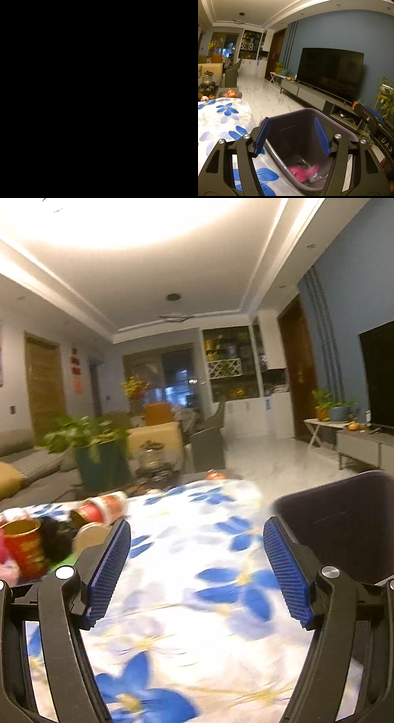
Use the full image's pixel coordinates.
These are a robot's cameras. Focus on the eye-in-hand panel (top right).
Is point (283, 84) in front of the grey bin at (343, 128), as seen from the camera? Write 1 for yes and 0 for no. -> 0
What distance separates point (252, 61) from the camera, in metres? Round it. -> Somewhere near 4.02 metres.
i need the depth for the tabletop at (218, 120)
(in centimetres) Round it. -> Approximately 19 centimetres.
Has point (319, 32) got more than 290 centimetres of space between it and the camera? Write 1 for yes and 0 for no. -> 0
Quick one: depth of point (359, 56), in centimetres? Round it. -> It's 109 centimetres away.
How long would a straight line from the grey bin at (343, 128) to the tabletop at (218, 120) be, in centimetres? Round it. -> roughly 39 centimetres
